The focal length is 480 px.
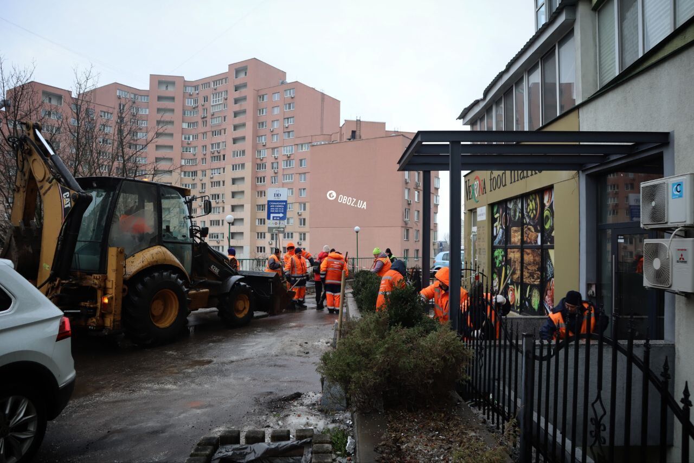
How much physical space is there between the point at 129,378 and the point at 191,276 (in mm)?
3828

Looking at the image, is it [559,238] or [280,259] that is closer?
[559,238]

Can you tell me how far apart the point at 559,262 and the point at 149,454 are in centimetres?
783

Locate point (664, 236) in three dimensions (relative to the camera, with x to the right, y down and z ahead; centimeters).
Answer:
(404, 7, 605)

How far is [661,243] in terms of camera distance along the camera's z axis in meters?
5.61

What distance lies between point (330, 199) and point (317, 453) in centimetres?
4979

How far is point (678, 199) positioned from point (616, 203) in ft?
8.05

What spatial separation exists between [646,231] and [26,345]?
24.6 feet

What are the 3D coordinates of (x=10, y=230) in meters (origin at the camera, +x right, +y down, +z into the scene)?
(-5.34, -0.02, 7.54)

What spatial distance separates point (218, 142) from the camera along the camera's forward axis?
7462 centimetres

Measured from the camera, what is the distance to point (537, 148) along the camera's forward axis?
6.86m

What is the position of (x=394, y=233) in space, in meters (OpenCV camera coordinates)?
(5.08, 0.26, 50.38)

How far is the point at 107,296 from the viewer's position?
7.55 m

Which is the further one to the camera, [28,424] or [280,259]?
[280,259]

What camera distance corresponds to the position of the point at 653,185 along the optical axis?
5762 mm

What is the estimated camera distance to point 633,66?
689 centimetres

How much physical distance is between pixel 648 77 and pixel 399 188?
44.0m

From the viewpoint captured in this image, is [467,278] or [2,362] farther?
[467,278]

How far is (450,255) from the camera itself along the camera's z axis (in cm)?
587

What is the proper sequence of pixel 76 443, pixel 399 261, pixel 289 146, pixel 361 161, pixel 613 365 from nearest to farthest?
pixel 613 365 < pixel 76 443 < pixel 399 261 < pixel 361 161 < pixel 289 146

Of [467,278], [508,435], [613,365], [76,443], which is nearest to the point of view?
[613,365]

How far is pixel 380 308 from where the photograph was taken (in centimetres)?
609

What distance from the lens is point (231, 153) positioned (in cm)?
7294
